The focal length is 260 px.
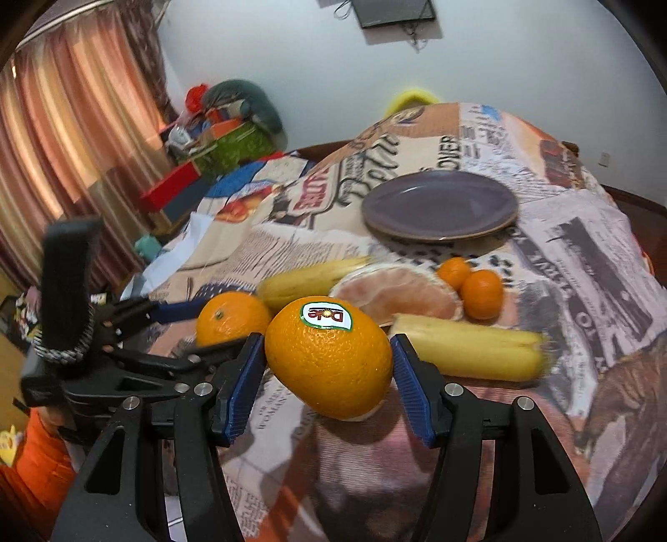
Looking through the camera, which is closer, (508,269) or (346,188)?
(508,269)

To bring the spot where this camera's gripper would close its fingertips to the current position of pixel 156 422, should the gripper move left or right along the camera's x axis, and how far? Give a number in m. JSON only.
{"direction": "left", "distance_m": 0.054}

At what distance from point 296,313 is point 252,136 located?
1698 millimetres

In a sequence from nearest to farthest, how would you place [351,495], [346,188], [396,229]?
1. [351,495]
2. [396,229]
3. [346,188]

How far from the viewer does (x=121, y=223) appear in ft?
4.260

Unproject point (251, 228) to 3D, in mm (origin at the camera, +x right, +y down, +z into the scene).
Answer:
(-108, -69, 357)

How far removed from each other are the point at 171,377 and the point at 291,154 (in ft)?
3.467

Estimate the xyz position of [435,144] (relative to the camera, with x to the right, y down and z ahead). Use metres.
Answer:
(0.210, -0.256, 0.418)

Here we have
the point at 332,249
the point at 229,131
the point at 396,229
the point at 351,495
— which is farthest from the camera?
the point at 229,131

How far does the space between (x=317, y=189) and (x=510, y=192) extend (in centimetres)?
28.2

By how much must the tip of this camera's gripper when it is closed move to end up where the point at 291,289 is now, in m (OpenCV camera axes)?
(-0.029, -0.026, 0.081)

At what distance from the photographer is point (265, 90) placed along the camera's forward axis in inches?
52.75

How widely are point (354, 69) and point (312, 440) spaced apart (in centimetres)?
157.8

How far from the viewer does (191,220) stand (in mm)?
761

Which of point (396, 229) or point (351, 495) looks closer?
point (351, 495)

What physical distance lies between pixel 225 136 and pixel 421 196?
1.423m

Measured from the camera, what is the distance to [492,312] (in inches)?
6.23

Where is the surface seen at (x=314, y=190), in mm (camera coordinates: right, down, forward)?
(-19, -135, 388)

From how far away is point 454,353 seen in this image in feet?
0.433

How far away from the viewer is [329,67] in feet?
3.654

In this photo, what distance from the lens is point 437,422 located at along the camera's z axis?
6.1 centimetres

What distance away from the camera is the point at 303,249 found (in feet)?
0.955

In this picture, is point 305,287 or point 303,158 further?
point 303,158

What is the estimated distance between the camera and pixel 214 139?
4.165 feet

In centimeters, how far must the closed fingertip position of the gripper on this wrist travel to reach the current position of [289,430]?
7.3

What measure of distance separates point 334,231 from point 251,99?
1536mm

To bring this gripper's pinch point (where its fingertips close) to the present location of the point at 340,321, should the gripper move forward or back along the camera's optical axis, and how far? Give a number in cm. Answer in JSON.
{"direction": "back", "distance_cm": 2.9}
